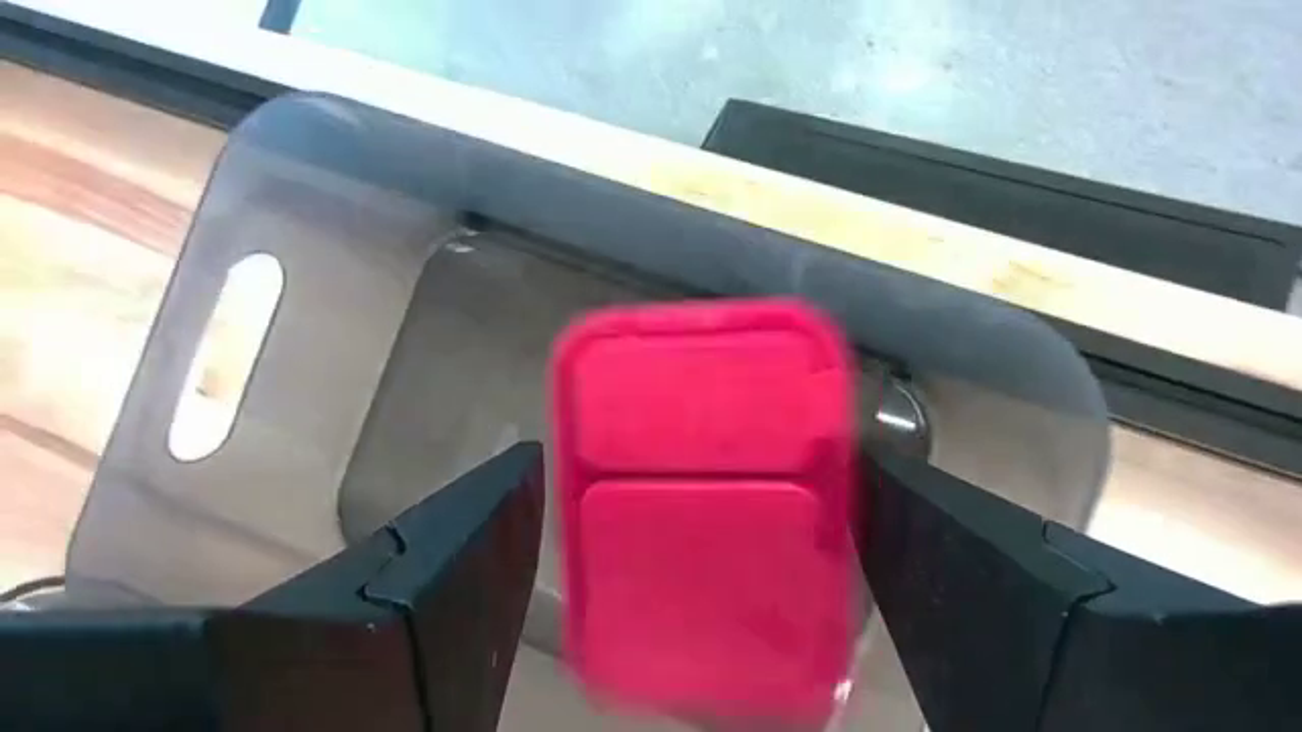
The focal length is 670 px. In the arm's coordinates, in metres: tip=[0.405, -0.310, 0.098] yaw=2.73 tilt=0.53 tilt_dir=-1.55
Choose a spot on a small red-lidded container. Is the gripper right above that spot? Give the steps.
Small red-lidded container: at (702, 387)
Spot straight below the gripper: (712, 477)
Offset right in the picture ≈ 0.002 m
Offset up in the picture ≈ 0.014 m
Picture right, in the arm's axes = (cos(yaw), sin(yaw)) = (cos(2.73), sin(2.73)) = (-0.916, 0.400)
Picture up, in the arm's axes = (-sin(yaw), cos(yaw)) = (-0.400, -0.916)
Move = offset right × picture right + offset up × picture up = 0.002 × (-0.916, 0.400) + 0.014 × (-0.400, -0.916) = (-0.007, -0.012) m
Goal = tip + move = (0.405, -0.310) + (-0.007, -0.012) = (0.398, -0.322) m
Length of the move = √((-0.007)² + (-0.012)²) = 0.014 m
Lined up (within 0.02 m)? 0.014 < 0.02, so yes
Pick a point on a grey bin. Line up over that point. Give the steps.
Grey bin: at (444, 240)
Spot straight below the gripper: (712, 477)
Offset right in the picture ≈ -0.106 m
Offset up in the picture ≈ 0.076 m
Picture right, in the arm's axes = (cos(yaw), sin(yaw)) = (cos(2.73), sin(2.73)) = (-0.916, 0.400)
Picture up, in the arm's axes = (-sin(yaw), cos(yaw)) = (-0.400, -0.916)
Move = offset right × picture right + offset up × picture up = -0.106 × (-0.916, 0.400) + 0.076 × (-0.400, -0.916) = (0.067, -0.112) m
Goal = tip + move = (0.405, -0.310) + (0.067, -0.112) = (0.472, -0.422) m
Length of the move = √(0.067² + (-0.112)²) = 0.131 m
Lined up to begin with (within 0.02 m)? 0.131 ≥ 0.02, so no
